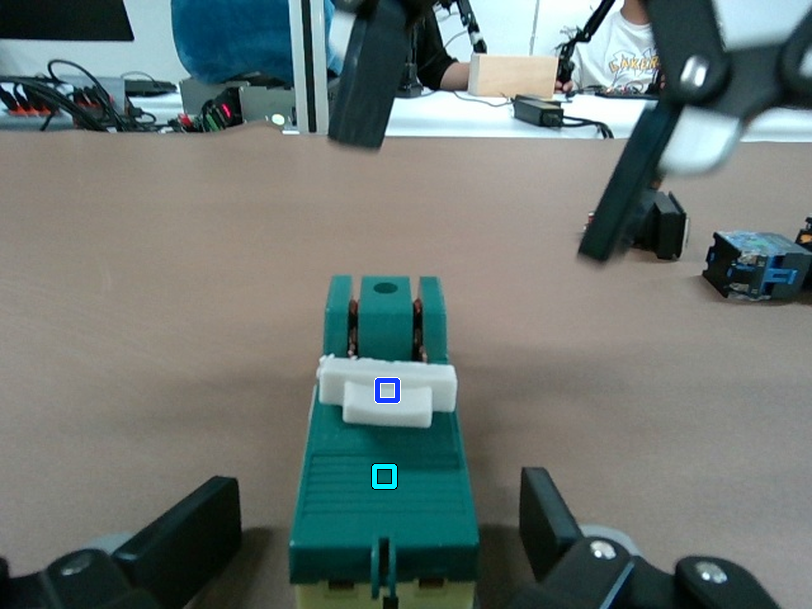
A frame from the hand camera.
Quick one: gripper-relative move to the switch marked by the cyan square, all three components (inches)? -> right: 0.2 inches, then up: 0.9 inches, then back: 1.5 inches
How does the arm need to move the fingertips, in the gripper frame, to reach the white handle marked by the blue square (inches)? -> right: 0.2 inches, then up: 1.7 inches, then back: 1.1 inches
